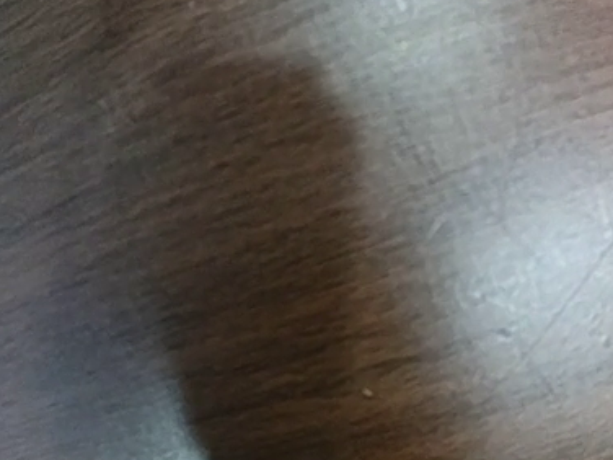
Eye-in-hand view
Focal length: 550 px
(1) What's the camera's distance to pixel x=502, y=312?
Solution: approximately 0.085 m
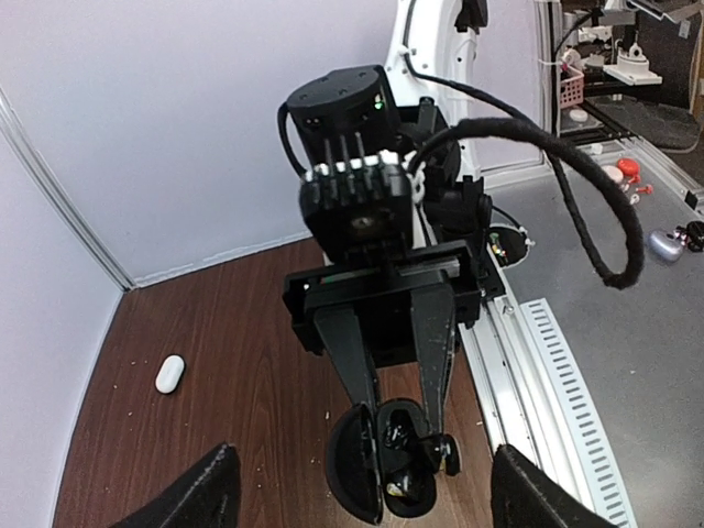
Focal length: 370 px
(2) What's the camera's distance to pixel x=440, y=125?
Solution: approximately 0.280 m
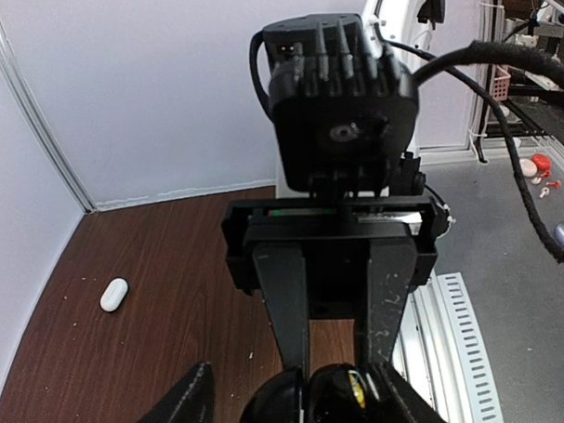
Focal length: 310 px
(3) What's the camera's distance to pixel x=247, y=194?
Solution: approximately 0.656 m
